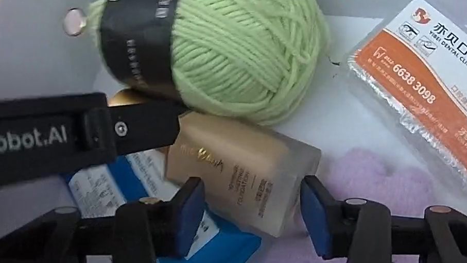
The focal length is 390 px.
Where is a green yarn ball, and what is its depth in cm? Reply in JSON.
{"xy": [251, 35], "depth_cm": 15.3}
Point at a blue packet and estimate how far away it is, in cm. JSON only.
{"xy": [222, 249], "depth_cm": 16.2}
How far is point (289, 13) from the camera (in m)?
0.161
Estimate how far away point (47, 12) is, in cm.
21.0
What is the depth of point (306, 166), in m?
0.163
